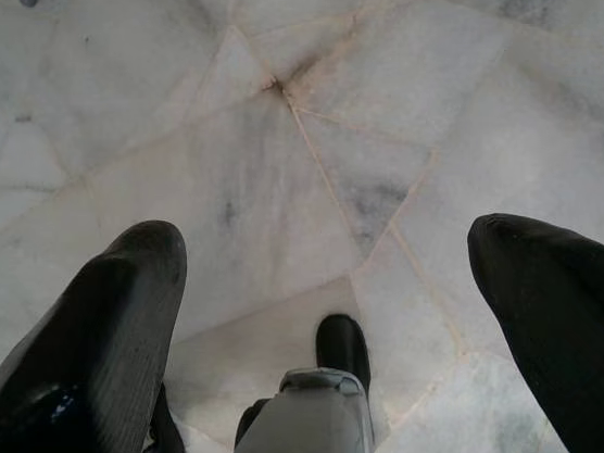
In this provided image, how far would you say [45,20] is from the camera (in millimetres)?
818

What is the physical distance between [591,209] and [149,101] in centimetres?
69.5

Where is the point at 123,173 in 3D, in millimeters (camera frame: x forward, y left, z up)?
(717, 299, 88)

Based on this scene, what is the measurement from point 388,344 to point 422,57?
43.3cm

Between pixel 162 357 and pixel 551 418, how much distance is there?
0.07 metres

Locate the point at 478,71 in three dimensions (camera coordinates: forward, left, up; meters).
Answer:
(0.654, -0.264, 0.232)

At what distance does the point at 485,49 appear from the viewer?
0.66 meters

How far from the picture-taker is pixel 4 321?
0.73m

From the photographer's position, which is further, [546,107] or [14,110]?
[14,110]

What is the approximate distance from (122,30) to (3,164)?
0.33 meters

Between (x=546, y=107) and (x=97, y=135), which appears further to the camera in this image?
(x=97, y=135)

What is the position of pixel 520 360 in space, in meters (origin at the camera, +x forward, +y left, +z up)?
(0.088, -0.043, -0.026)

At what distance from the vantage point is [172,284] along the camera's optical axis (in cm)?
9.1

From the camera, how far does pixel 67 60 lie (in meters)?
0.79

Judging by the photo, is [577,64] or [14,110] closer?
[577,64]

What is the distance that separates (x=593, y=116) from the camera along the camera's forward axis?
0.63 meters

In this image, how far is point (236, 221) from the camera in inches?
26.70

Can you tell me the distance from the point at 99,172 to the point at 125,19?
28.8 centimetres

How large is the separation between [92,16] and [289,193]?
522 mm

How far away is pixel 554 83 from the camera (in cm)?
64.2

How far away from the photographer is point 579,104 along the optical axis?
0.64 metres
